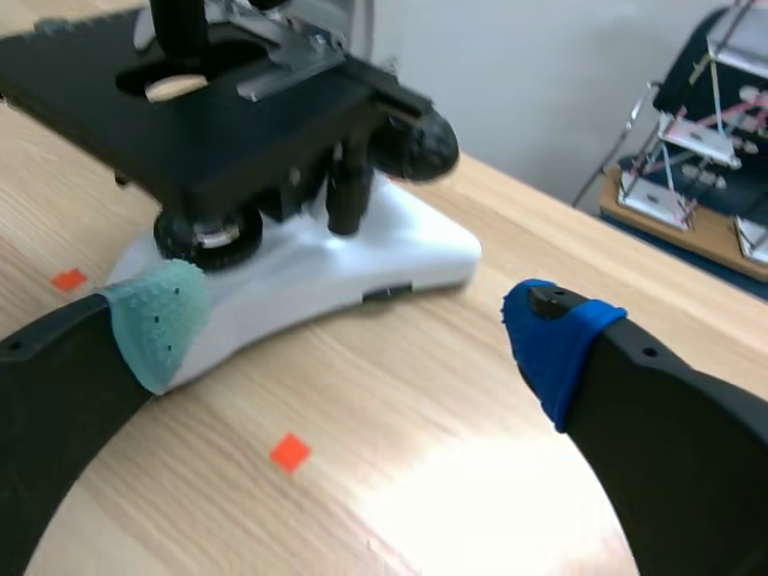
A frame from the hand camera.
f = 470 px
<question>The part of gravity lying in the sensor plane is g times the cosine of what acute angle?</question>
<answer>~48°</answer>
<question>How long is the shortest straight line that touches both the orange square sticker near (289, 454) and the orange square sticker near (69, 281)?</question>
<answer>~20 cm</answer>
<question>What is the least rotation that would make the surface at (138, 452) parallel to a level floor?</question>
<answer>~0°</answer>
